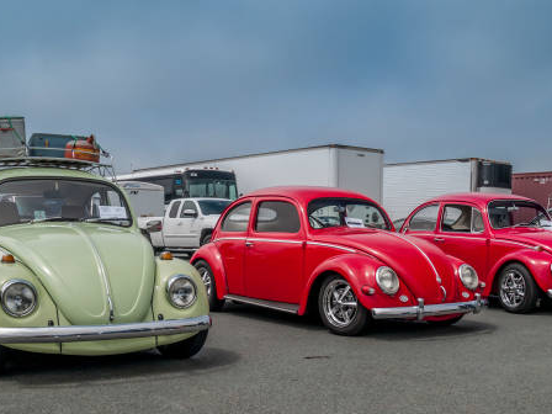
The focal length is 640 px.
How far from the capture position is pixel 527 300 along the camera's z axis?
9043mm

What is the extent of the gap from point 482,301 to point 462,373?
2.06 metres

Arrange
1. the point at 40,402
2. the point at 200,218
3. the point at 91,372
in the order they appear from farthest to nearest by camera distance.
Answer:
the point at 200,218 > the point at 91,372 > the point at 40,402

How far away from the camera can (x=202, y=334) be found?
5.59 metres

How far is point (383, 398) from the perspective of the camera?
458cm

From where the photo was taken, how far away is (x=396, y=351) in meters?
6.23

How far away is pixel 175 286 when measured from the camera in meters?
5.33

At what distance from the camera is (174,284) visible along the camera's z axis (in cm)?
533

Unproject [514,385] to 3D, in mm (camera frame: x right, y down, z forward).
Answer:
(1868, 1395, 5001)

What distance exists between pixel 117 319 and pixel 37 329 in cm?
59

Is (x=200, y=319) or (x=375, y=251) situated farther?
(x=375, y=251)

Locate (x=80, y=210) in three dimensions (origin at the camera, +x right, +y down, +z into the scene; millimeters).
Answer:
(-1987, 32, 6531)

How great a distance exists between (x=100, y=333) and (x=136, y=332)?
0.88 feet

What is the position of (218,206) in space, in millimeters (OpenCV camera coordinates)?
(-1728, -18, 19326)

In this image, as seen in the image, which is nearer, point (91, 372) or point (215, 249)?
point (91, 372)

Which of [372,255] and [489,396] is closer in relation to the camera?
[489,396]

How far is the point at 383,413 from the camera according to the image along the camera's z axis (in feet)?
13.9

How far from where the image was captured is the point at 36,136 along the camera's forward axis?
10108 mm

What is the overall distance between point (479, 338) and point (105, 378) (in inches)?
162

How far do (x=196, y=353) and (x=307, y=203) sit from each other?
281cm

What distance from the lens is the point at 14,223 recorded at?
6.08 metres

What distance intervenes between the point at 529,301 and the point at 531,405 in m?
4.93

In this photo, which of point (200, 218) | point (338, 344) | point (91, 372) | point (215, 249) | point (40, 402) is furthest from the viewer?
point (200, 218)
